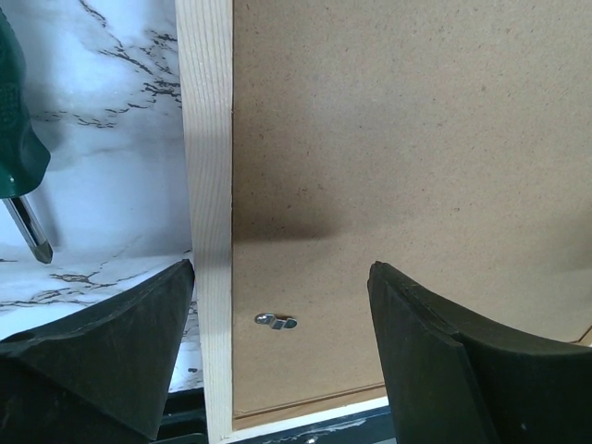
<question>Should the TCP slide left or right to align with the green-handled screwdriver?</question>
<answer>left</answer>
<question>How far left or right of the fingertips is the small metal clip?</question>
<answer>0.4 cm left</answer>
